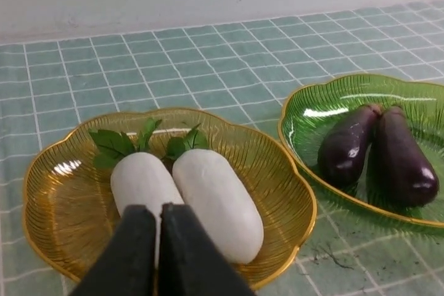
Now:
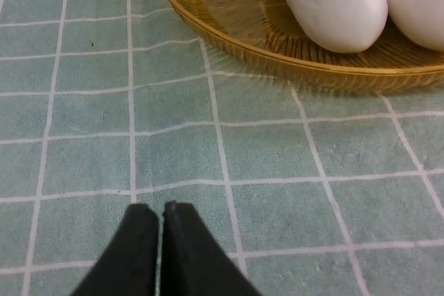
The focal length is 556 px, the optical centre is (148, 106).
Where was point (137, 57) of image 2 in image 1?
[7, 288]
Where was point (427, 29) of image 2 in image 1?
[223, 250]
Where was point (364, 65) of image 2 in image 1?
hidden
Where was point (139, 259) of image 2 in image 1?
on the gripper
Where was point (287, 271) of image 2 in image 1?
out of view
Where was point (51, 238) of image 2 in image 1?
out of view
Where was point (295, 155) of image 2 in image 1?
out of view
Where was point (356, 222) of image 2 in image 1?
out of view
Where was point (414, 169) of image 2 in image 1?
out of view
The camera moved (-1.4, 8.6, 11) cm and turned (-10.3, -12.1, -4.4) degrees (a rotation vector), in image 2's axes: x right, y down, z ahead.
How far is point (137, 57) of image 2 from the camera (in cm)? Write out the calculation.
Match in image 1: (7, 288)
Lens distortion: small
Corrected for the turn = (7, 288) rotated by (10.3, 12.1, 4.4) degrees = (122, 172)
Disparity in y = 172 - 57 = 115 px
Pixels from centre = 172 - 106 = 66 px
Depth = (focal length * move down - pixels from centre * move ahead) / disparity = (556 * 8.6 - 66 * 11) / 115 = (4781.6 - 726) / 115 = 4055.6 / 115 = 35.3 cm
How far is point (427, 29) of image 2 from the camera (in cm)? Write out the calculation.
Match in image 1: (223, 250)
Lens distortion: small
Corrected for the turn = (223, 250) rotated by (10.3, 12.1, 4.4) degrees = (336, 161)
Disparity in y = 161 - 29 = 132 px
Pixels from centre = 161 - 106 = 55 px
Depth = (focal length * move down - pixels from centre * move ahead) / disparity = (556 * 8.6 - 55 * 11) / 132 = (4781.6 - 605) / 132 = 4176.6 / 132 = 31.6 cm
